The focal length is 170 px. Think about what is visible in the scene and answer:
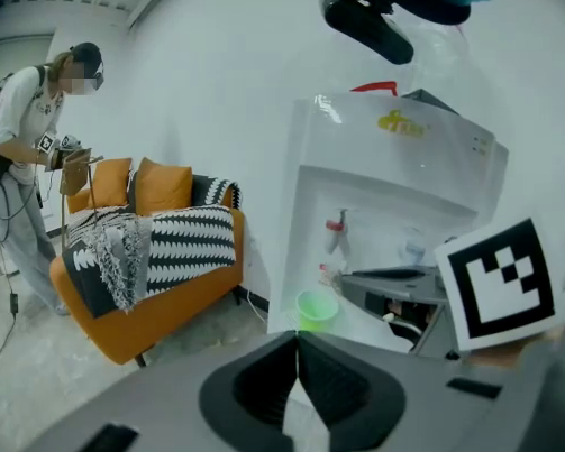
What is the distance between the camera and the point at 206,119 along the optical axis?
0.755 metres

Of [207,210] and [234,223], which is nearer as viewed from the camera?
[207,210]

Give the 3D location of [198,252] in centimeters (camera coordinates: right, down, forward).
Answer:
(-27.3, 8.2, 51.8)

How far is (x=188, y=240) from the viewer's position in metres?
0.492

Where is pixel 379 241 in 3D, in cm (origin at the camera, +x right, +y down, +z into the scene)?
(13.6, 2.0, 21.6)

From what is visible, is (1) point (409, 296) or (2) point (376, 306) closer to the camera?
(1) point (409, 296)

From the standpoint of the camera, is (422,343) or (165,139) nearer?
(422,343)

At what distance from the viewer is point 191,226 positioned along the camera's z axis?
0.506 metres

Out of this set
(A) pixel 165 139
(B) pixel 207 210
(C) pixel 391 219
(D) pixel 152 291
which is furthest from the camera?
(A) pixel 165 139

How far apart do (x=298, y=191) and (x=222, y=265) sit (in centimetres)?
46.6

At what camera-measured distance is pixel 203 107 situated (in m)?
0.746

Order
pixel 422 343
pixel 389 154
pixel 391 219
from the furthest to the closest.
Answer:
1. pixel 391 219
2. pixel 389 154
3. pixel 422 343

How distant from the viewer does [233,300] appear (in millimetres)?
884

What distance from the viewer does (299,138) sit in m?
0.217

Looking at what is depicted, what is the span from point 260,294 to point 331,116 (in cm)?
84.2

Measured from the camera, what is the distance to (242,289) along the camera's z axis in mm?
893

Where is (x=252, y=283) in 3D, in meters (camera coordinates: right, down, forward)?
(-0.163, 0.298, 0.854)

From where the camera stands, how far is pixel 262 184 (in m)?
0.676

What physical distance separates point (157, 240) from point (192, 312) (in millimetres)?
353

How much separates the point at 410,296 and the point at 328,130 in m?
0.199

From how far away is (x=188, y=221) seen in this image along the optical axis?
50.2 centimetres

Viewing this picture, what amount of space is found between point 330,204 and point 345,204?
0.022 metres

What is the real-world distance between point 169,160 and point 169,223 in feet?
2.628
